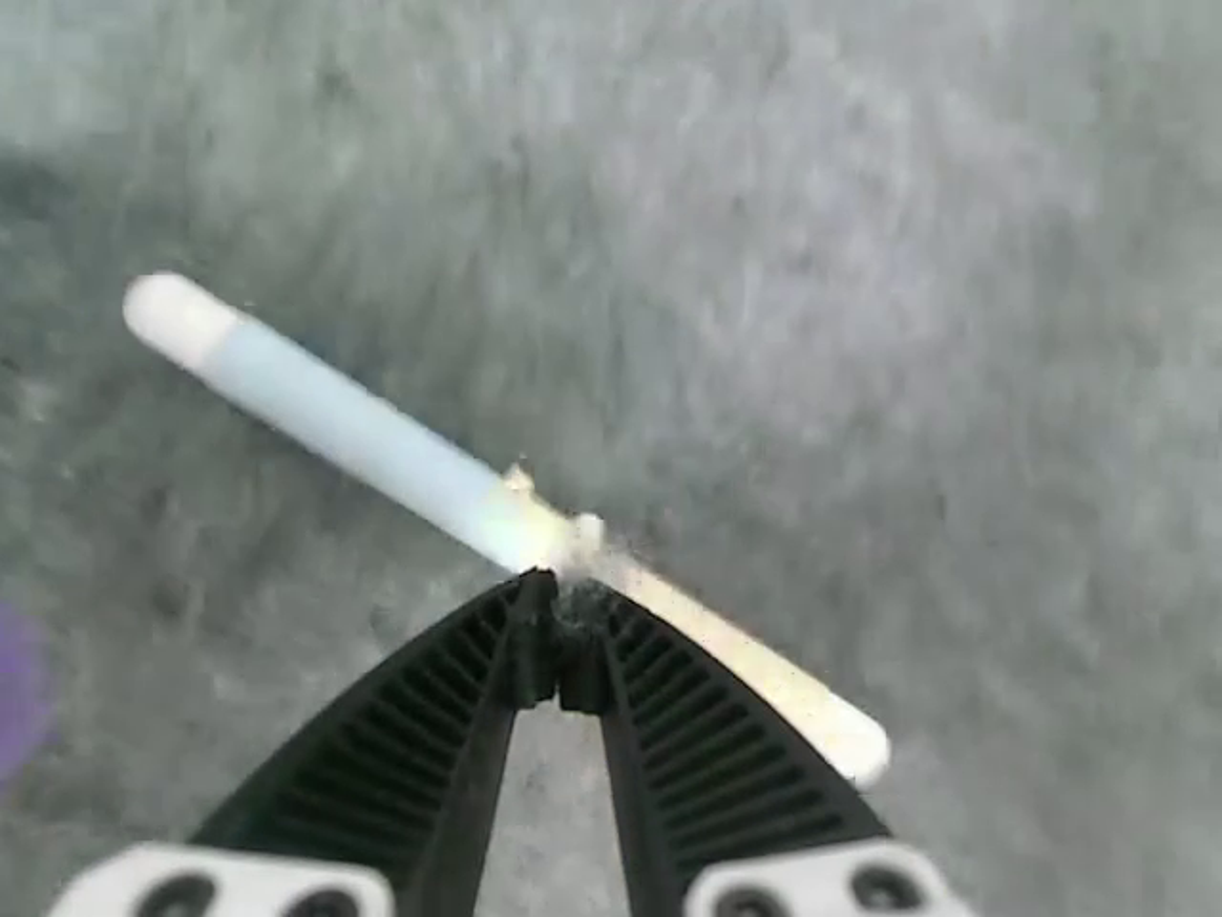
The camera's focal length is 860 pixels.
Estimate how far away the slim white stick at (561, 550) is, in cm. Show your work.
True size ≈ 14.6 cm
Edges: (130, 289), (889, 749)
Apparent size = sqrt((889 - 130)^2 + (749 - 289)^2) = 888 px
Depth = focal length * true size / apparent size = 860 * 14.6 / 888 = 14.1 cm
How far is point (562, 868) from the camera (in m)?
0.154
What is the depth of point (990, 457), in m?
0.148
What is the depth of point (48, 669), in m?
0.142
